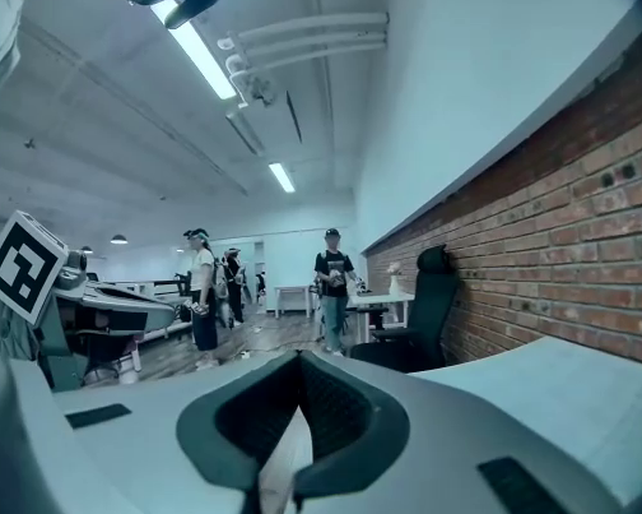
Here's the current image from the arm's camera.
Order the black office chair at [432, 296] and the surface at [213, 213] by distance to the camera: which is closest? black office chair at [432, 296]
